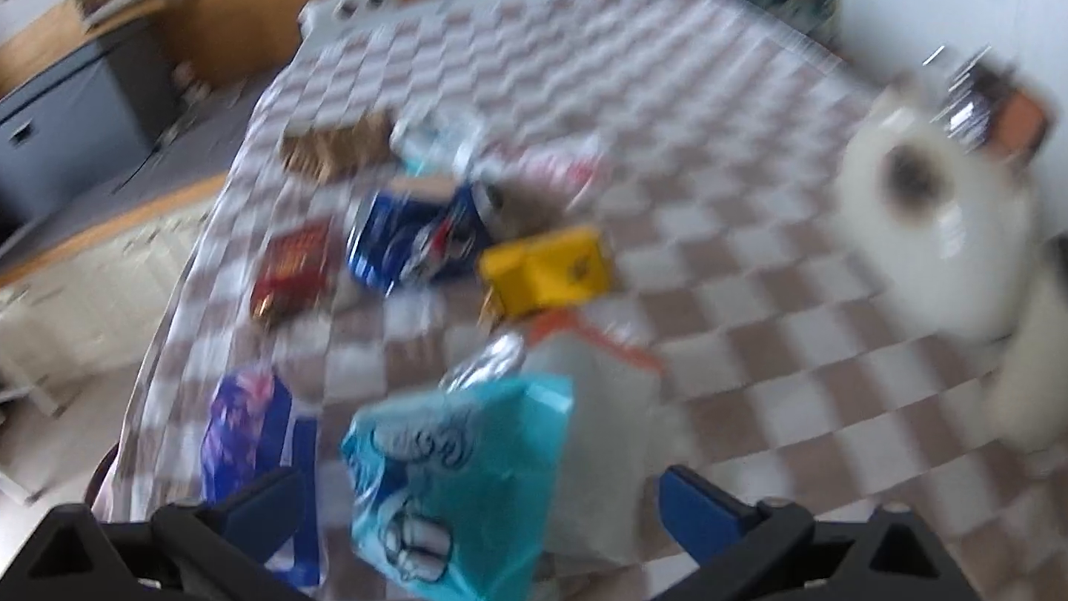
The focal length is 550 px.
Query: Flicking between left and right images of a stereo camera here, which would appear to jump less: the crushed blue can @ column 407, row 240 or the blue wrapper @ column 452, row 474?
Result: The crushed blue can
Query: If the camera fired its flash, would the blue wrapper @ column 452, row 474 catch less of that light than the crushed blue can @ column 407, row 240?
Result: No
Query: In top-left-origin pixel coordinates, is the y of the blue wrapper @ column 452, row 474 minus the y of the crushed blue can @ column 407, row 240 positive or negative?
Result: Positive
